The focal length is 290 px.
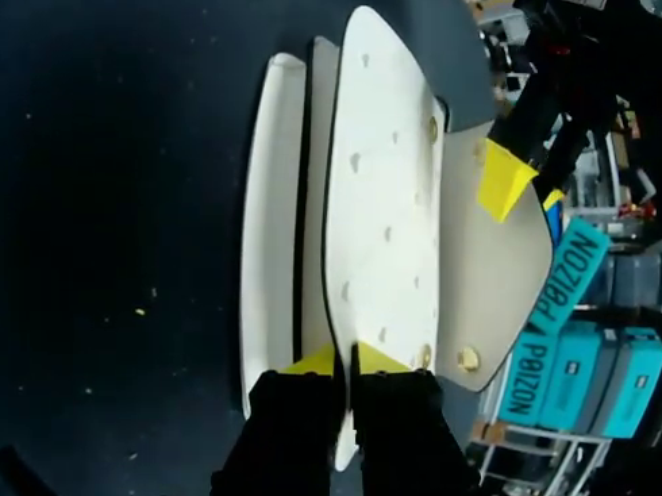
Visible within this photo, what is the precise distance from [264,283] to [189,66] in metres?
0.112

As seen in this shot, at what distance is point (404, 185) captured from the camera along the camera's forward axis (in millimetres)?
152

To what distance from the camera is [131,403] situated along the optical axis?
90 mm

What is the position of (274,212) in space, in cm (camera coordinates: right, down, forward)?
(-2.8, -1.7, 14.0)

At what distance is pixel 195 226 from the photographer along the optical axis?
4.50 inches

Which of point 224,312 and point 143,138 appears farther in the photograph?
point 224,312

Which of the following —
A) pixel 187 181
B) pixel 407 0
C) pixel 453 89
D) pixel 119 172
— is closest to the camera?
pixel 119 172

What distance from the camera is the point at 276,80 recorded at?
13.4 cm

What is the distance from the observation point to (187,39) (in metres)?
0.098

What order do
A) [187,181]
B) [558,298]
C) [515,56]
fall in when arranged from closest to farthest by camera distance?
[187,181], [558,298], [515,56]

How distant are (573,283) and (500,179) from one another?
79.6 centimetres

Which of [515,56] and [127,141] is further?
[515,56]

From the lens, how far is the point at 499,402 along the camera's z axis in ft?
2.516

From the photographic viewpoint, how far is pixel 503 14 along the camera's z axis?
197.5 centimetres

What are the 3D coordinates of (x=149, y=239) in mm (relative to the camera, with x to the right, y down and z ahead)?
(-74, -3, 100)

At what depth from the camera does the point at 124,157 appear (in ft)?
0.293

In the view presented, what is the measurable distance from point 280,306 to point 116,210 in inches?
3.54

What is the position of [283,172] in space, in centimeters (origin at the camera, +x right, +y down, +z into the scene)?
(-2.5, -3.8, 14.1)

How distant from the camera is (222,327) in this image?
124 millimetres

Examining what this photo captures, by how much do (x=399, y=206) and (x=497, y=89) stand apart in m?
2.358

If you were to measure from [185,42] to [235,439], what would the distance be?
0.204 meters

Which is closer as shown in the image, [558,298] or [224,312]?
[224,312]

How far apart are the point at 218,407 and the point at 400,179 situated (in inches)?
6.00
